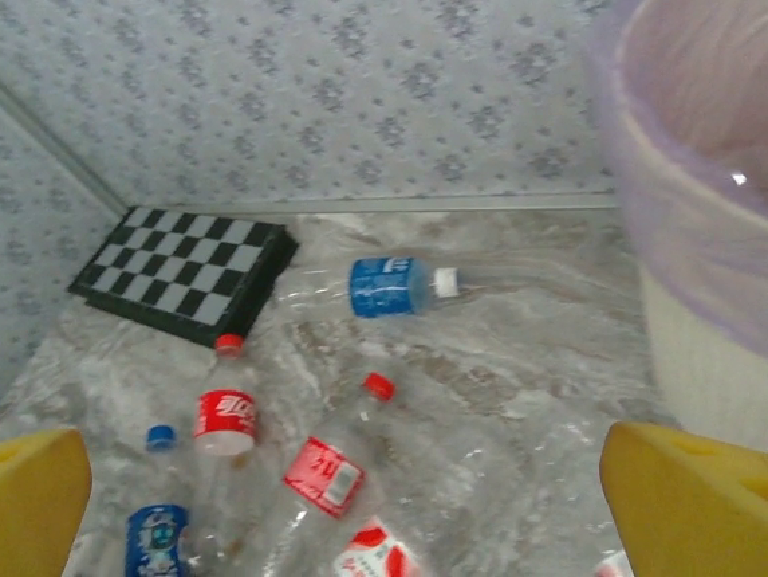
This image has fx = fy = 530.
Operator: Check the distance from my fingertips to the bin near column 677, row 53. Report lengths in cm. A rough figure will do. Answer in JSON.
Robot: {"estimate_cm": 33}
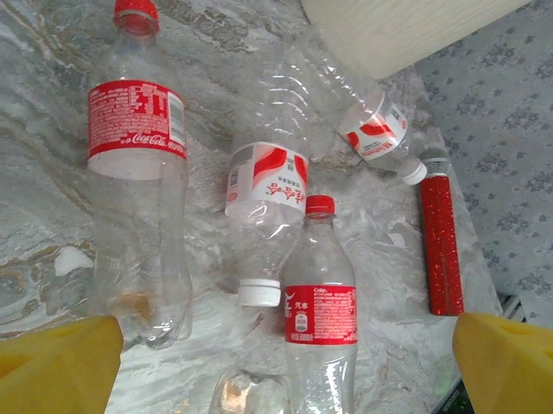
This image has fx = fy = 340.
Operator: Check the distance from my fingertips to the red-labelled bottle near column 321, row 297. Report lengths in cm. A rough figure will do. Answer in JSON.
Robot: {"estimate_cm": 18}
